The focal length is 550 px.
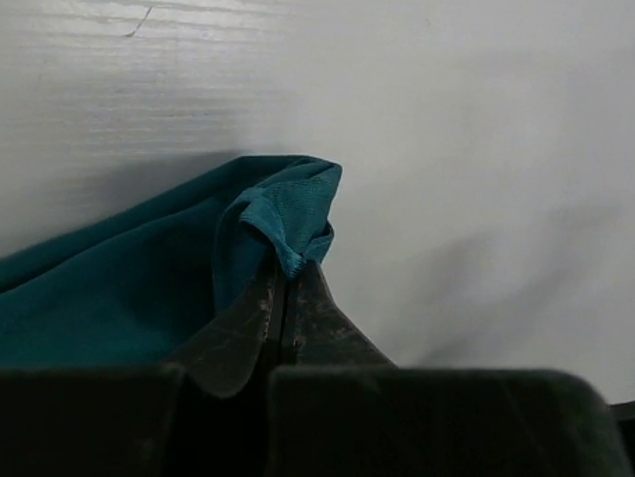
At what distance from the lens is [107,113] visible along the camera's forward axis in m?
0.163

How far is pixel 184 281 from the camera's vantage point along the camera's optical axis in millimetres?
190

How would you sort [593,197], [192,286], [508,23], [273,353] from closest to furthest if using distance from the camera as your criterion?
[273,353] → [192,286] → [508,23] → [593,197]

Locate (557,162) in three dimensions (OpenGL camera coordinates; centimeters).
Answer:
(14.1, 4.5, -31.9)

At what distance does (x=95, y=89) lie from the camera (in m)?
0.159

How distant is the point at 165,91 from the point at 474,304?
212 mm

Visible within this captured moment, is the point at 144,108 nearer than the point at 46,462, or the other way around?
the point at 46,462

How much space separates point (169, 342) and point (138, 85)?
0.088 metres

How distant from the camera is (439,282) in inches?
11.18

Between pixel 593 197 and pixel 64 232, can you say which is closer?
pixel 64 232

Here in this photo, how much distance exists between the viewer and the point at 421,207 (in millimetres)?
259

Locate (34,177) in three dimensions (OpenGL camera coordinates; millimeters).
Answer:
(-83, 18, -156)

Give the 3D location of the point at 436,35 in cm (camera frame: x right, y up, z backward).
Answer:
(5.2, 8.8, -23.3)

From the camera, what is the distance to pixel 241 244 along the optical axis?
0.162 metres

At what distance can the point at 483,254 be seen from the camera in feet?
0.987

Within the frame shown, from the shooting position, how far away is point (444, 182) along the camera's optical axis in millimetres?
264

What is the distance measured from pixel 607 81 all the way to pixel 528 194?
0.301ft

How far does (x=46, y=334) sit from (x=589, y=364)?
0.401 metres

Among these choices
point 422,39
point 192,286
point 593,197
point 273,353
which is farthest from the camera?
point 593,197

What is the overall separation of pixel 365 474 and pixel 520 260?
1.041 feet

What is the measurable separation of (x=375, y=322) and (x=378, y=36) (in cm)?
13.1

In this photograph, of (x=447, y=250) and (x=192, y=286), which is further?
(x=447, y=250)

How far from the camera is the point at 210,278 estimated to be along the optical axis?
0.632ft
